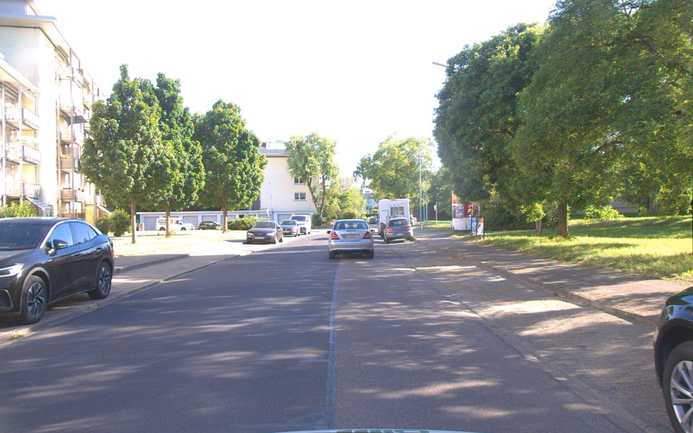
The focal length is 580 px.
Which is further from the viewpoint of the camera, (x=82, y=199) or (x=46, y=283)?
(x=82, y=199)

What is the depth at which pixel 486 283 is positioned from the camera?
13.5 meters

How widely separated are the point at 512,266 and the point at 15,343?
12.0m

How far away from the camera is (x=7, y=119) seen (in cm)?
4478

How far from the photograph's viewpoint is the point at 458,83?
928 inches

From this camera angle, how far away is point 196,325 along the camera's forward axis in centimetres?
877

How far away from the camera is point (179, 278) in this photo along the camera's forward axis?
16.9 m

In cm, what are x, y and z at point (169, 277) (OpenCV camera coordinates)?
(-515, 174, 1642)

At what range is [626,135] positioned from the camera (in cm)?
1403

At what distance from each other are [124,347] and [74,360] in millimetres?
661

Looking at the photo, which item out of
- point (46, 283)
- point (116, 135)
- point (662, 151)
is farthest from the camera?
point (116, 135)

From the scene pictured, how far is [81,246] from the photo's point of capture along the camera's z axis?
1092 cm

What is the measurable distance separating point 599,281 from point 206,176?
43033 mm

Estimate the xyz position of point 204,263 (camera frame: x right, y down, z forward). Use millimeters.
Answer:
(-5467, 1794, 21591)

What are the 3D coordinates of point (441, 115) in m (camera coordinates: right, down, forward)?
(3.69, -3.81, 23.92)

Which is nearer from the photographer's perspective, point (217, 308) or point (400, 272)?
point (217, 308)

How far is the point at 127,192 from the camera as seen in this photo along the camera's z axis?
30.0m

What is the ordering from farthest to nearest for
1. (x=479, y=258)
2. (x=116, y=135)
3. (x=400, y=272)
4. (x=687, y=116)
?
(x=116, y=135)
(x=479, y=258)
(x=400, y=272)
(x=687, y=116)

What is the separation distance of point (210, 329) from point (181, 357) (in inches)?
65.3

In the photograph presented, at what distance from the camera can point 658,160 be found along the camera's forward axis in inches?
506

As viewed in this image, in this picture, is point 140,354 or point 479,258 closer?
point 140,354

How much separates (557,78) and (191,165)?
1284 inches

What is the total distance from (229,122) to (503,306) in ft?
143
